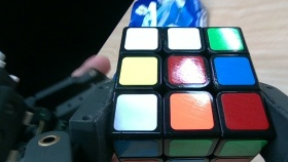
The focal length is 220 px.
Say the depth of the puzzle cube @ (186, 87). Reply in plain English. The range from the camera to the puzzle cube @ (186, 87) is 8.4 centimetres.
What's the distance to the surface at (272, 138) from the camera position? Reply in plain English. Relative to the camera, the surface at (272, 138) sits at a depth of 7.3 centimetres.
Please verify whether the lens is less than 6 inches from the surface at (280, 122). yep
